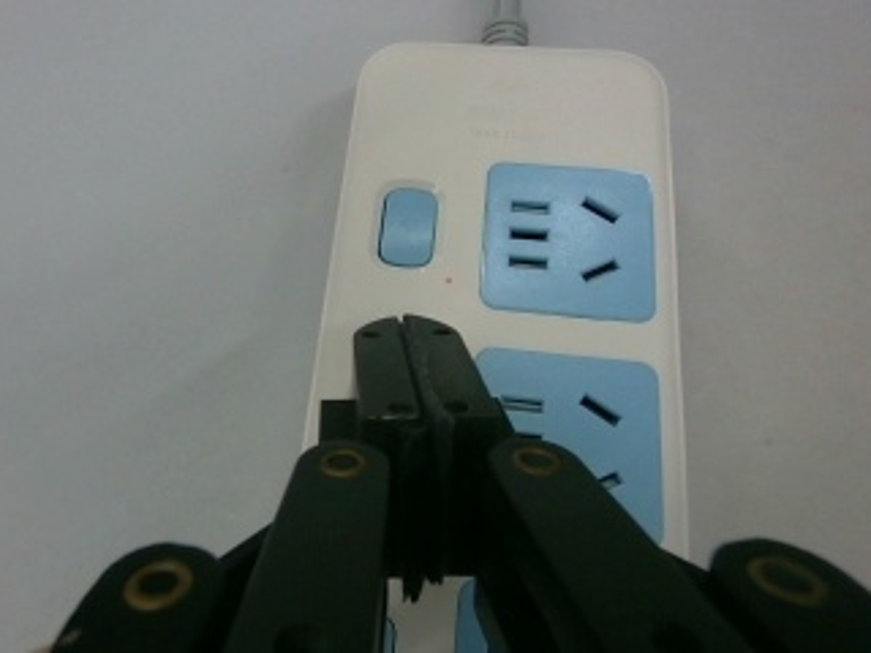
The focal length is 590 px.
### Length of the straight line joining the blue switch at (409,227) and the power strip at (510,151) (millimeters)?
~28 mm.

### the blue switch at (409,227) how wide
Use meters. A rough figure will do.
~0.01 m.

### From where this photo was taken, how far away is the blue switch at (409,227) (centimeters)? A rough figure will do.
~13 cm.

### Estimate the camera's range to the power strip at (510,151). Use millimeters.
~129 mm.

